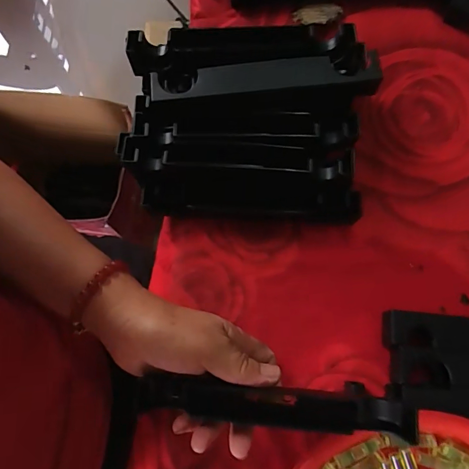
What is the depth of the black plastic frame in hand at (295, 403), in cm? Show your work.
Endpoints: (139, 386), (416, 418)
Real size ~ 20.5 cm
Size in the image = sqrt((416 - 139)**2 + (418 - 386)**2) = 279 px
Focal length ~ 390 px
Distance = focal length * real size / size in the image = 390 * 20.5 / 279 = 28.7 cm
